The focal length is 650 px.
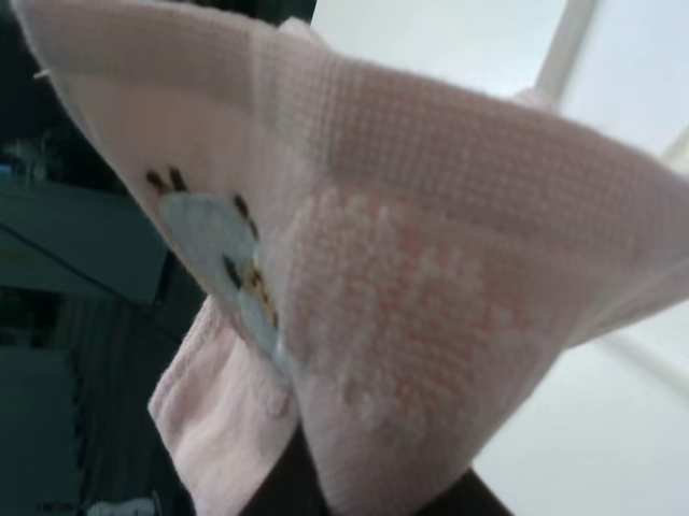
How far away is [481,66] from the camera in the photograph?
0.381 metres

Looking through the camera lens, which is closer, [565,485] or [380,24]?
[565,485]

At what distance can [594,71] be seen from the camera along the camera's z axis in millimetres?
314

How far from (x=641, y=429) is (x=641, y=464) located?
0.050ft

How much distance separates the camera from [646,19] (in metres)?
0.291

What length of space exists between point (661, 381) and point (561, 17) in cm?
18.2

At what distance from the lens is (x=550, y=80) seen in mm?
337

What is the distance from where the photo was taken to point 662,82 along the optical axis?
0.284 m

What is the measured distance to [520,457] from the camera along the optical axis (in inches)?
13.42

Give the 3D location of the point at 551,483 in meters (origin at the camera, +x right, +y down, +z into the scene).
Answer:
(0.100, 0.109, 0.323)

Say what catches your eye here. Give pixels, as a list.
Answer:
- pink towel (431, 269)

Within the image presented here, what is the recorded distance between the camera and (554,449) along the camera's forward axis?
32.3 cm

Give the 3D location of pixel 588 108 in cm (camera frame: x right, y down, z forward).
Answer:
(11.5, -7.3, 31.6)

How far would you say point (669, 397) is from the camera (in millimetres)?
277

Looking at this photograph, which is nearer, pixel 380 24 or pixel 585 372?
pixel 585 372

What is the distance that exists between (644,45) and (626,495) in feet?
0.648
